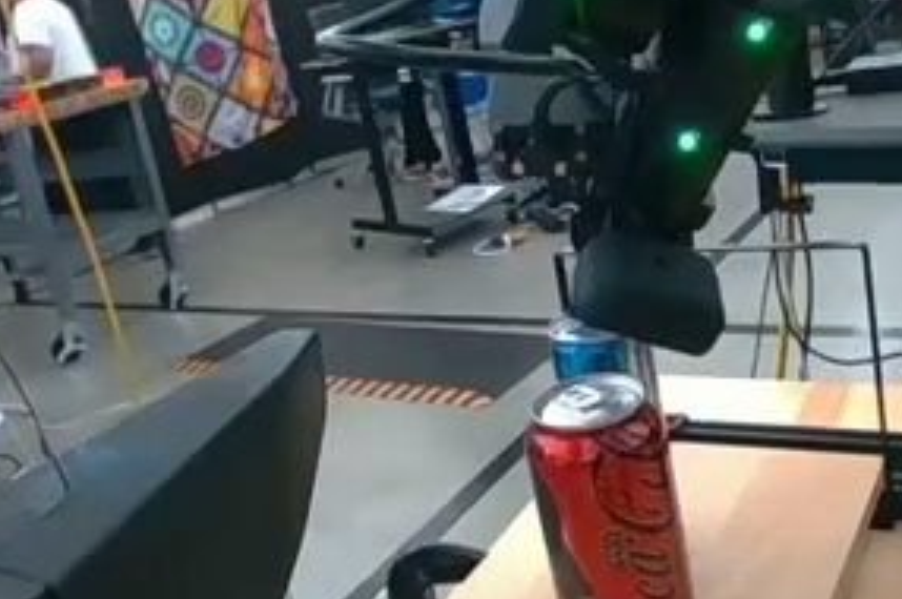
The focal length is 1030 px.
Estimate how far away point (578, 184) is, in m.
0.465
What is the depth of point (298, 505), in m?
0.097
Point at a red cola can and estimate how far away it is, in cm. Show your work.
Location: (597, 442)
Opposite edges: (544, 530), (677, 505)
Apparent size = sqrt((677 - 544)**2 + (530 - 505)**2) = 135 px
Physical size ~ 6.2 cm
Distance from the camera = focal length * physical size / apparent size = 1030 * 6.2 / 135 = 47.3 cm
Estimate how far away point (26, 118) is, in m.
3.649
